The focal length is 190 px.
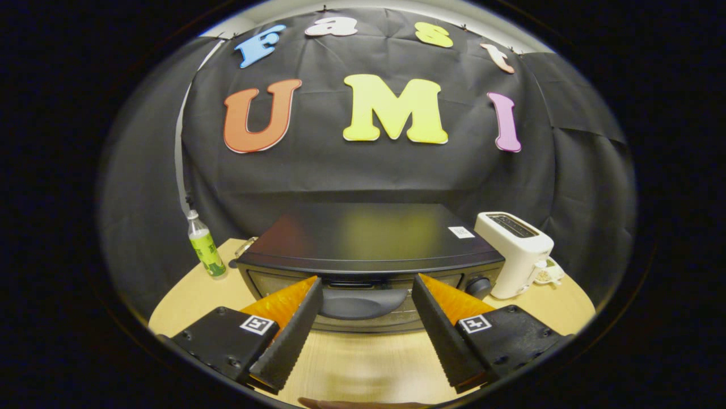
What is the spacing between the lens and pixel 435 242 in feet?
0.724

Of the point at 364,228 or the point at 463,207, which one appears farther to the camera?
the point at 463,207

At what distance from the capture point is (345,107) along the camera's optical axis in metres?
0.493

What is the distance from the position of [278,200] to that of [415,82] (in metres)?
0.667

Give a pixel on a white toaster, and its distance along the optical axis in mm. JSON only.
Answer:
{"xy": [513, 255], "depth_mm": 259}

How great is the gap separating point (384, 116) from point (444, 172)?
0.928 ft

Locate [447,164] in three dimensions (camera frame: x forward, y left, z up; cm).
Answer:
(54.7, -26.1, 17.8)

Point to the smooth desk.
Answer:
(364, 363)

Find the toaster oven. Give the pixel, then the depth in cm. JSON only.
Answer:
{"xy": [369, 250], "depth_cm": 20.6}

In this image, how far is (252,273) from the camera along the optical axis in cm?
17.5

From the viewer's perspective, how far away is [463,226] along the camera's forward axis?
0.262m

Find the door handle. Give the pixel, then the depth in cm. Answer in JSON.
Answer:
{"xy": [364, 302], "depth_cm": 14.5}

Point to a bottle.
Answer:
(205, 246)

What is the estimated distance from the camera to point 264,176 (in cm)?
51.6

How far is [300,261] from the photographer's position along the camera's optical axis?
0.181m

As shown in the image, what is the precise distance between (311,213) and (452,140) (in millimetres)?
521

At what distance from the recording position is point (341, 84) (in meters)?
0.471

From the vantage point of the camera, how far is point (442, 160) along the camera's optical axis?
1.786ft

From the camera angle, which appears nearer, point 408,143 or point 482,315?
point 482,315

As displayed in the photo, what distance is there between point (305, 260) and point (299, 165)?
0.427 meters

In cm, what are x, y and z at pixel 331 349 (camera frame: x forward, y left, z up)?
(21.9, 5.9, -25.7)

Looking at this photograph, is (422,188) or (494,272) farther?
(422,188)
